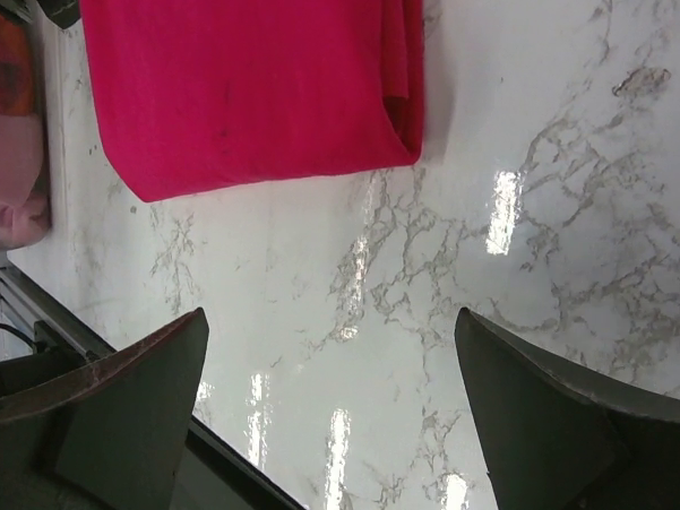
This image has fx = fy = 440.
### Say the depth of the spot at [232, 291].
0.274 m

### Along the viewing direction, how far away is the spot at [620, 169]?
0.134 m

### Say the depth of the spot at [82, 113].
0.402 m

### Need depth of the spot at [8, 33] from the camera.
0.446 m

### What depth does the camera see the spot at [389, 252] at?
0.193 m

